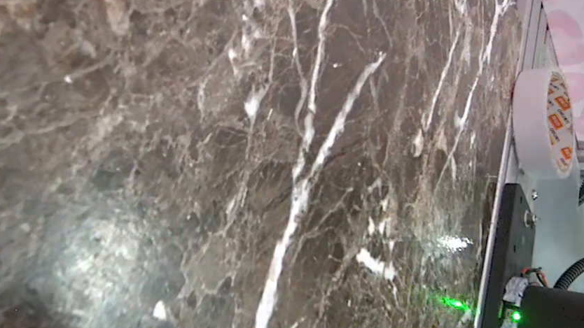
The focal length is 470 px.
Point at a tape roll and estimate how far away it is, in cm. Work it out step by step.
Pixel: (542, 105)
Opposite edges: (537, 68), (548, 177)
Size in the image = √((548 - 537)² + (177 - 68)²) = 110 px
True size ≈ 8.8 cm
Depth = focal length × true size / size in the image = 470 × 8.8 / 110 = 37.6 cm
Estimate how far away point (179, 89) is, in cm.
13.4
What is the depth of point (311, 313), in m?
0.179
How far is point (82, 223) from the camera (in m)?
0.112
